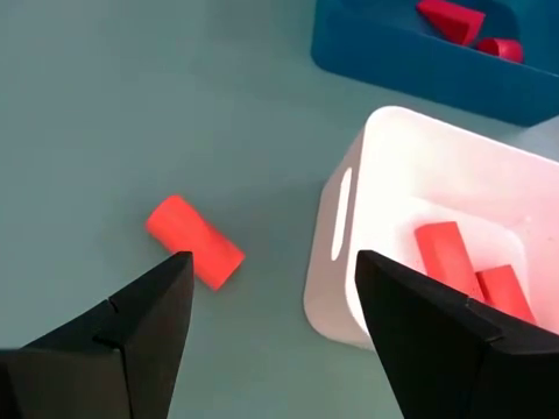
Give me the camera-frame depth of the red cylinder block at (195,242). 8.8 in
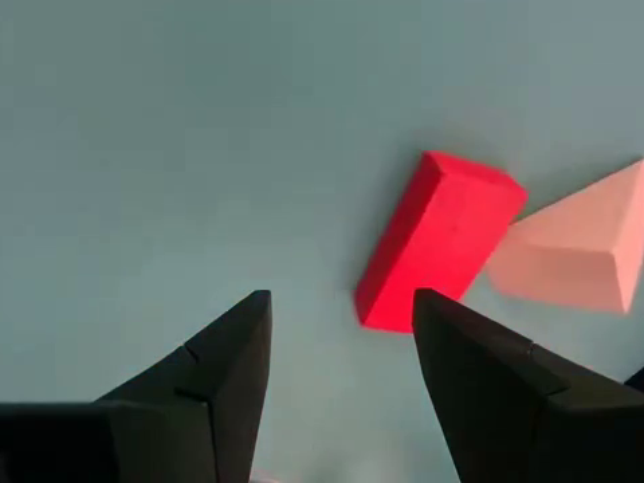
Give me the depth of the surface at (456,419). 3.3 in
